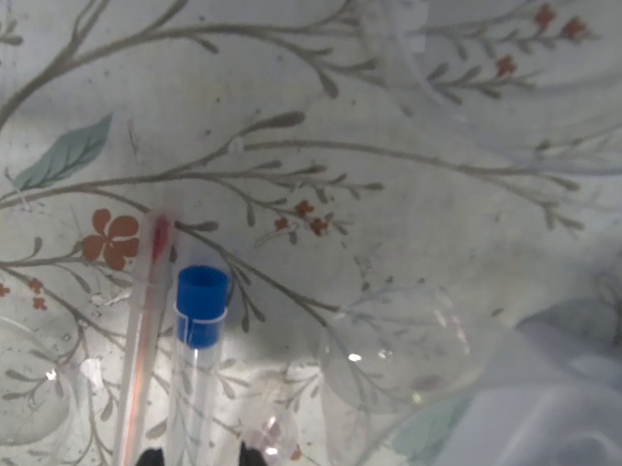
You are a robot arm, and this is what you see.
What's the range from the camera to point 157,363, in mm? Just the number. 105
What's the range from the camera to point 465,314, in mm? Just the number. 118
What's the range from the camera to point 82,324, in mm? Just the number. 97
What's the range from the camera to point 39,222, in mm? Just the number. 87
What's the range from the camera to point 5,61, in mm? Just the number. 75
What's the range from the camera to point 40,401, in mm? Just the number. 101
